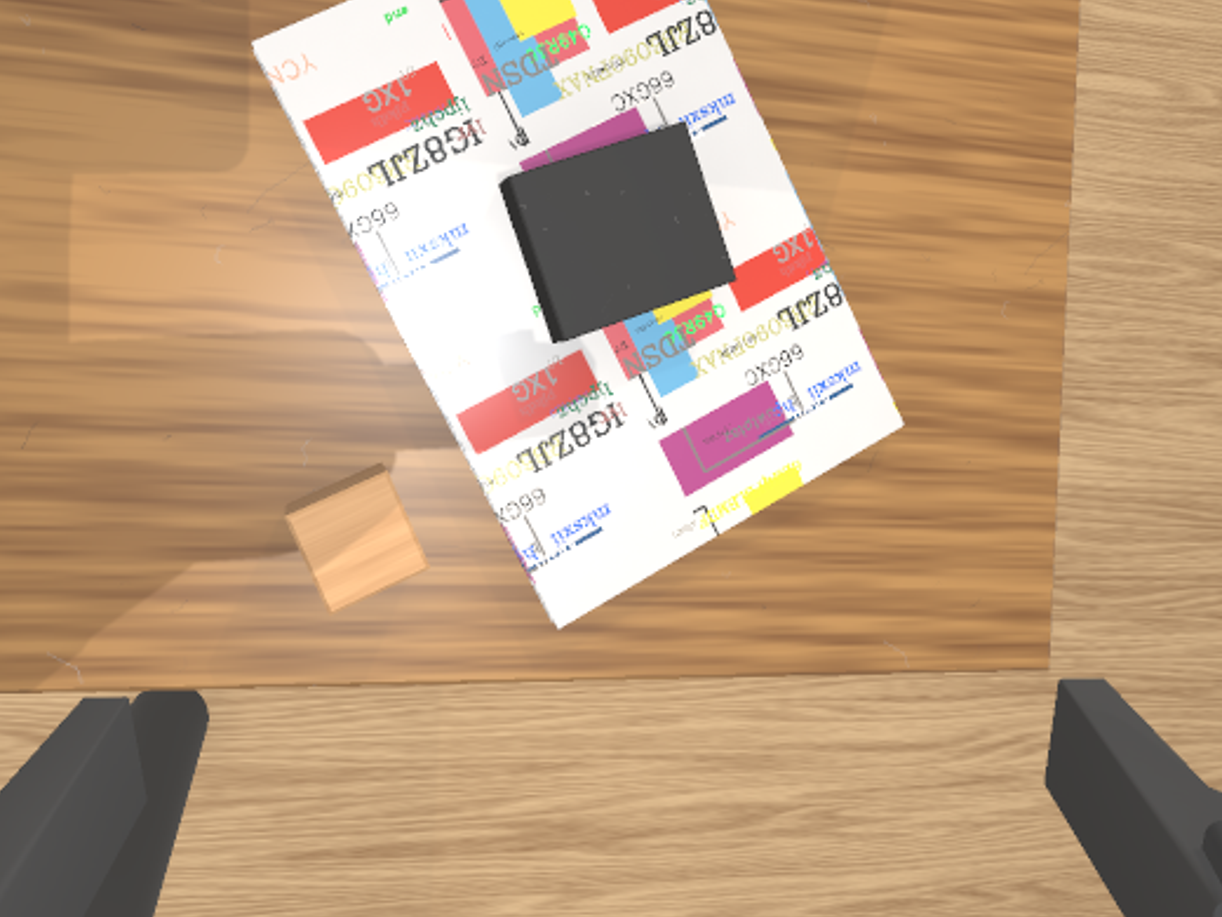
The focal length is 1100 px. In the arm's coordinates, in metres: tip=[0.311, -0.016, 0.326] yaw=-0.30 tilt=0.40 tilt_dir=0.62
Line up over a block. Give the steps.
Block: at (356, 537)
Where the gripper would land: (395, 478)
Offset right in the image: about -0.016 m
Offset up in the image: about -0.015 m
Image right, in the arm's axes = (cos(yaw), sin(yaw)) = (cos(-0.30), sin(-0.30)) = (0.955, -0.296)
Image up, in the arm's axes = (-sin(yaw), cos(yaw)) = (0.296, 0.955)
Move = offset right * image right + offset up * image up = -0.016 * (0.955, -0.296) + (-0.015) * (0.296, 0.955) = (-0.020, -0.010) m
Target = tip + move = (0.311, -0.016) + (-0.020, -0.010) = (0.291, -0.026) m
Distance to move = sqrt((-0.020)^2 + (-0.010)^2) = 0.022 m
Lined up to begin with (within 0.02 m)? 0.022 >= 0.02, so no
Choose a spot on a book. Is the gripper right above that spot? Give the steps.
Book: at (447, 264)
Where the gripper would land: (395, 478)
Offset right in the image: about 0.020 m
Offset up in the image: about 0.081 m
Image right, in the arm's axes = (cos(yaw), sin(yaw)) = (cos(-0.30), sin(-0.30)) = (0.955, -0.296)
Image up, in the arm's axes = (-sin(yaw), cos(yaw)) = (0.296, 0.955)
Move = offset right * image right + offset up * image up = 0.020 * (0.955, -0.296) + 0.081 * (0.296, 0.955) = (0.043, 0.071) m
Target = tip + move = (0.311, -0.016) + (0.043, 0.071) = (0.354, 0.055) m
Distance to move = sqrt(0.043^2 + 0.071^2) = 0.083 m
Lined up (within 0.02 m)? 0.083 >= 0.02, so no
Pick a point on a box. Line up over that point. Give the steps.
Box: at (616, 231)
Where the gripper would land: (395, 478)
Offset right in the image: about 0.080 m
Offset up in the image: about 0.091 m
Image right, in the arm's axes = (cos(yaw), sin(yaw)) = (cos(-0.30), sin(-0.30)) = (0.955, -0.296)
Image up, in the arm's axes = (-sin(yaw), cos(yaw)) = (0.296, 0.955)
Move = offset right * image right + offset up * image up = 0.080 * (0.955, -0.296) + 0.091 * (0.296, 0.955) = (0.103, 0.063) m
Target = tip + move = (0.311, -0.016) + (0.103, 0.063) = (0.414, 0.047) m
Distance to move = sqrt(0.103^2 + 0.063^2) = 0.121 m
Lined up to begin with (within 0.02 m)? 0.121 >= 0.02, so no
